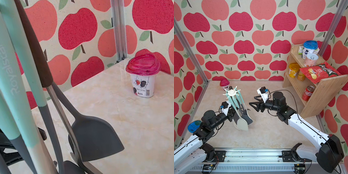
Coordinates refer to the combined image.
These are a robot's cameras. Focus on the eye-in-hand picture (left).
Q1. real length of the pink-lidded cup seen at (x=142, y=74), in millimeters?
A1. 128 millimeters

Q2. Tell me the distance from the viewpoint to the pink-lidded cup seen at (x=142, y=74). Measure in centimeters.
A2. 51.2 centimeters

